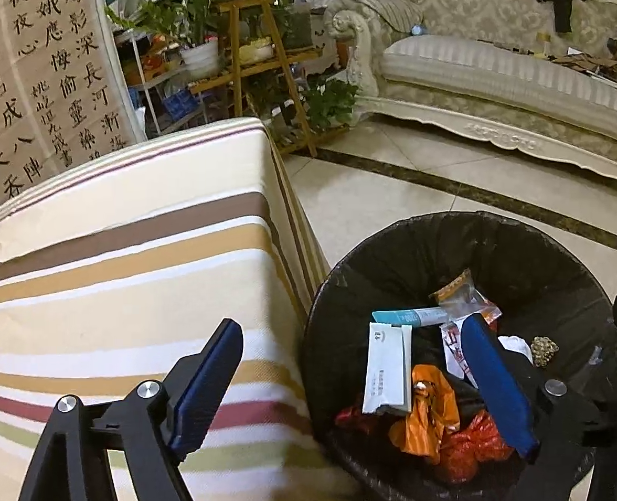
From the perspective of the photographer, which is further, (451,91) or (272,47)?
(451,91)

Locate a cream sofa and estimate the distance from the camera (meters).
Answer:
[504, 80], 0.989 meters

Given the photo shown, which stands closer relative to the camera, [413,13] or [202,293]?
[202,293]

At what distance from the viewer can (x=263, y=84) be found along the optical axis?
122.0 cm

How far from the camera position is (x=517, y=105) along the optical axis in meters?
1.034

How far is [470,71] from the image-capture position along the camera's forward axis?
1.055 m

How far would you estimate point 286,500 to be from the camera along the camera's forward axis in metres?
0.101

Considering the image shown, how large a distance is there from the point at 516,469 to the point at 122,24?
50.37 inches

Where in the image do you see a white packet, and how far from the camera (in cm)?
[389,369], 21.6 cm

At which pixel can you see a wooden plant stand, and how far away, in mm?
[263, 64], 1070 mm

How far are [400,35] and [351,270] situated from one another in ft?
5.081

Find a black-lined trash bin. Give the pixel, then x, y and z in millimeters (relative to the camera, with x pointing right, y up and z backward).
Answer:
[583, 274], at (248, -25, -213)

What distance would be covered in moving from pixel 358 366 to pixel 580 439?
0.202 meters

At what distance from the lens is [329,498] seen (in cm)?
13.2

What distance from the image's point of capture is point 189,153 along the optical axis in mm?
316

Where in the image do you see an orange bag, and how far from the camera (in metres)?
[426, 416], 0.191 metres

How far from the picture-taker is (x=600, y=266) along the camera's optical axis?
78.0 centimetres

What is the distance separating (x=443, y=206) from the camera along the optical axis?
1.109 m

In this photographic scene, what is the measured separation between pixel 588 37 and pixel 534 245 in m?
1.816

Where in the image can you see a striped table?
(85, 285)

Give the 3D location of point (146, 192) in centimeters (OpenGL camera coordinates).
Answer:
(-15.6, 5.3, -27.6)

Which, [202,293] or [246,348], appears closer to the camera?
[246,348]

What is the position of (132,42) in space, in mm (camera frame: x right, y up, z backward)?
(-722, 786, -923)
